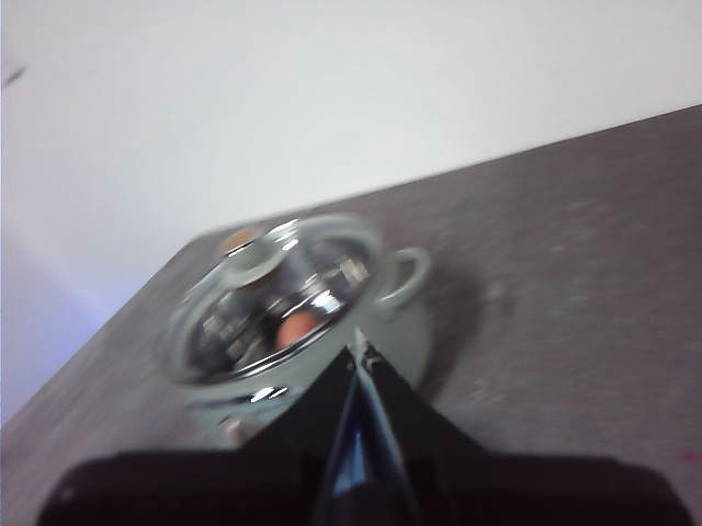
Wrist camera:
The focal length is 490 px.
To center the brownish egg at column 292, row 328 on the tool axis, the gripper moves 6.6cm left and 16.8cm down.
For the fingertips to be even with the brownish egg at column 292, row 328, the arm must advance 32.0cm.
